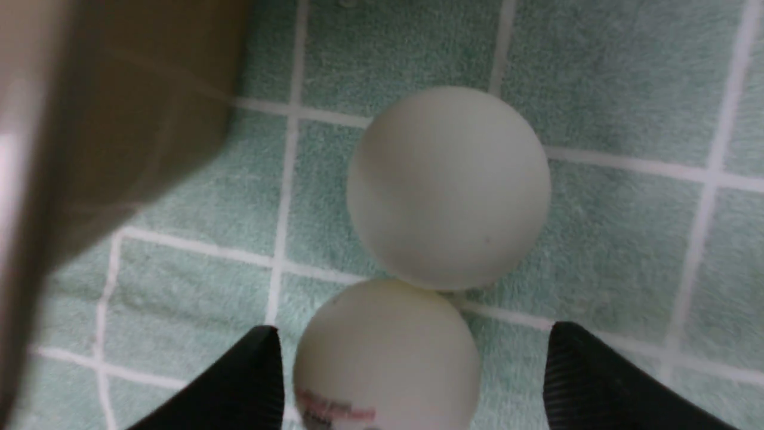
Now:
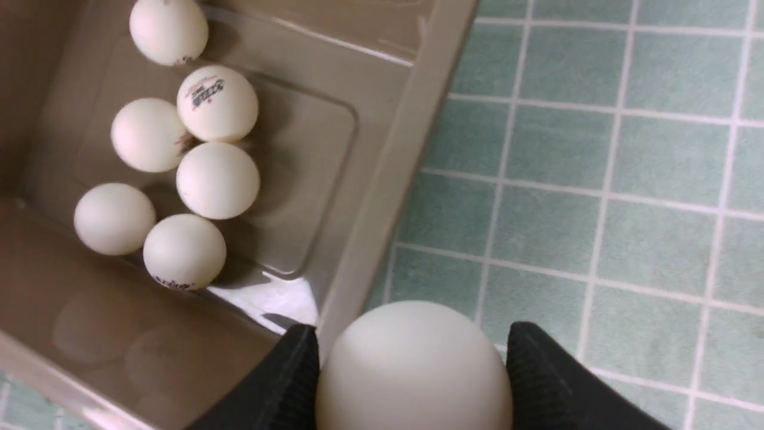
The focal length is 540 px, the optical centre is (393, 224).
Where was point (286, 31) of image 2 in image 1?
out of view
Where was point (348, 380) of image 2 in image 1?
moved
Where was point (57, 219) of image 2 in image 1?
out of view
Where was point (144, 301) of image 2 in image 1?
out of view
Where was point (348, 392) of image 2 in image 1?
moved
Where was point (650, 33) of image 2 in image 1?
out of view
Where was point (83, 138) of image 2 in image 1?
out of view
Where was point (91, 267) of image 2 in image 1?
out of view
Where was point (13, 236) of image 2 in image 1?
out of view
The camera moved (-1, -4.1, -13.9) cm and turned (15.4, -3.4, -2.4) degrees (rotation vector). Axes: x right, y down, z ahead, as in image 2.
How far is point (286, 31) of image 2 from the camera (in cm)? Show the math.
In image 1: out of view, so can't triangulate
Estimated depth ~ 30.5 cm
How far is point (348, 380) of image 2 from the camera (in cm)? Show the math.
In image 1: it moved, so can't triangulate
Estimated depth ~ 9.8 cm
